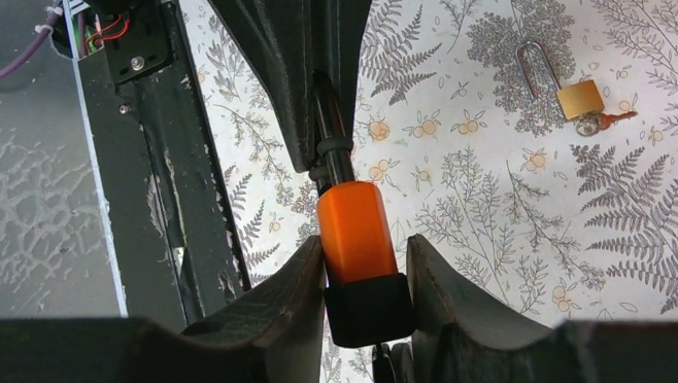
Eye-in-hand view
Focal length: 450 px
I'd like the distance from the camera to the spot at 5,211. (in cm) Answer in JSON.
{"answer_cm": 50}
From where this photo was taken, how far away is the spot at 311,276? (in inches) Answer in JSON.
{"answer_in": 4}
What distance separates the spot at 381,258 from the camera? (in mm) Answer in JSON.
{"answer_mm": 117}
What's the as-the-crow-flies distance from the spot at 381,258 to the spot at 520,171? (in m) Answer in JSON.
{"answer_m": 0.28}
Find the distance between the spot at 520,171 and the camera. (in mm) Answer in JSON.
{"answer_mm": 353}
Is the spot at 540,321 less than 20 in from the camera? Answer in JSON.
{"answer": true}
